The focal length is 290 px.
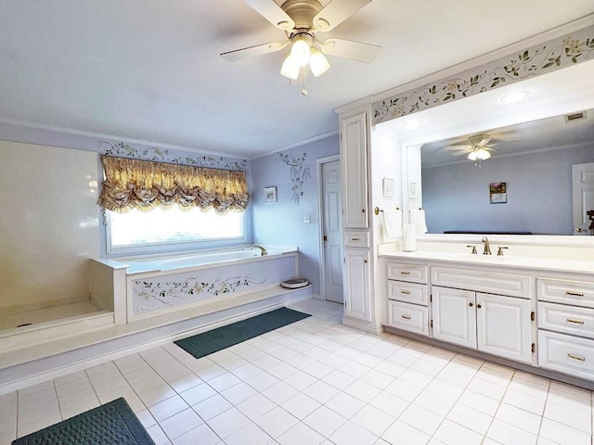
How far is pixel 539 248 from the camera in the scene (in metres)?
2.44

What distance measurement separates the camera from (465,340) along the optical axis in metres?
2.40

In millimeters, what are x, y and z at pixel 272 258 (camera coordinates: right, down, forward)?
(-359, 522, 4215)

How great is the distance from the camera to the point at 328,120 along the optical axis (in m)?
3.50

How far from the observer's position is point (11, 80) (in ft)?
7.43

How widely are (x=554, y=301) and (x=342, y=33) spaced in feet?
7.63

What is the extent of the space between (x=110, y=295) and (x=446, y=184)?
364 cm

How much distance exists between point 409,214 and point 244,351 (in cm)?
222

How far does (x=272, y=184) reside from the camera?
192 inches

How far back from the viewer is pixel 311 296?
4348mm

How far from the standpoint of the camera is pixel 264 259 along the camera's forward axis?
4133mm

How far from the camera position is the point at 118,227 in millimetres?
3889

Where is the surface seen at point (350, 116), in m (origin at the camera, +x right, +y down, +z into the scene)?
(0.56, -1.11, 3.02)

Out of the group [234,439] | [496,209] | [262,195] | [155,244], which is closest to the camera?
[234,439]

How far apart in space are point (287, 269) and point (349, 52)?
3260mm

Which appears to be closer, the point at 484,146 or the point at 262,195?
the point at 484,146

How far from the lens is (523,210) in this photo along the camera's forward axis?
2.53m

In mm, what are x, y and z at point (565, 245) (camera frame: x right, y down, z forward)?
(2160, 183, 2318)

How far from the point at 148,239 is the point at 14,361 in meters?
2.13

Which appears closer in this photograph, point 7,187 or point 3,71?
point 3,71

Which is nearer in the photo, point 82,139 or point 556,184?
point 556,184

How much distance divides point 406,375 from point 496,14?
2.45 meters

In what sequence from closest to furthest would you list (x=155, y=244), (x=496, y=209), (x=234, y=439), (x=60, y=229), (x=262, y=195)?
(x=234, y=439) < (x=496, y=209) < (x=60, y=229) < (x=155, y=244) < (x=262, y=195)
